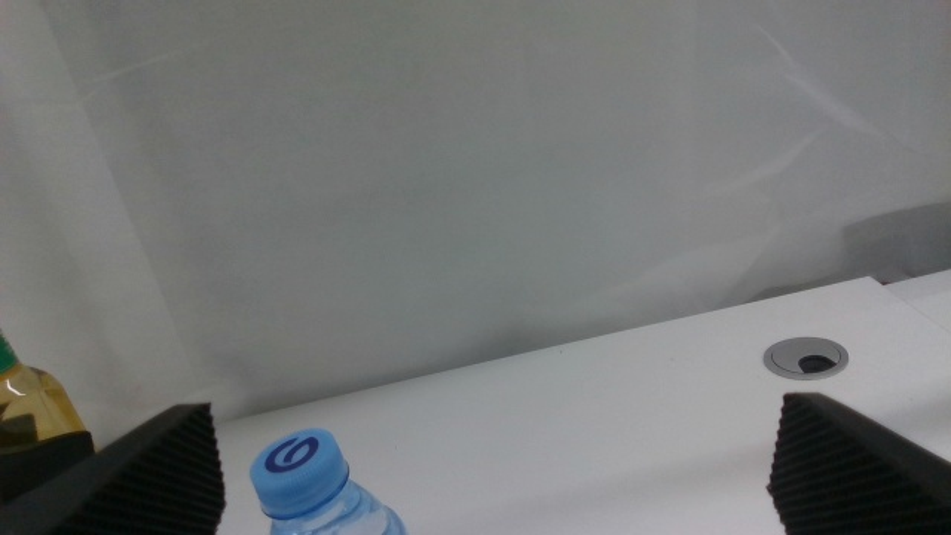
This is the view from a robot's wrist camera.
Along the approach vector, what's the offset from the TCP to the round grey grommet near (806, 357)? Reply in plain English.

The gripper's remaining advance to be level with the round grey grommet near (806, 357) is 33 cm.

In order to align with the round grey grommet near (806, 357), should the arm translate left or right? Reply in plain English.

With respect to the fingers, the round grey grommet near (806, 357) is located on the right.

